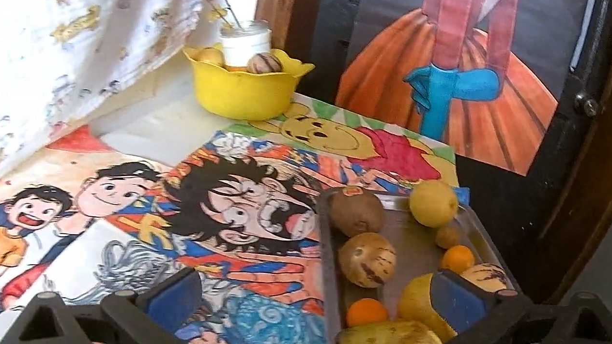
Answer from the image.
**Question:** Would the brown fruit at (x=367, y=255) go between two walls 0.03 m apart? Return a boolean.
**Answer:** False

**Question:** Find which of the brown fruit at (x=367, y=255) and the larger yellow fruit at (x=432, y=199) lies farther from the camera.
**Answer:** The larger yellow fruit is further away.

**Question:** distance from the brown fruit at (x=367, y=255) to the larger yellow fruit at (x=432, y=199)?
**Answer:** ~0.133 m

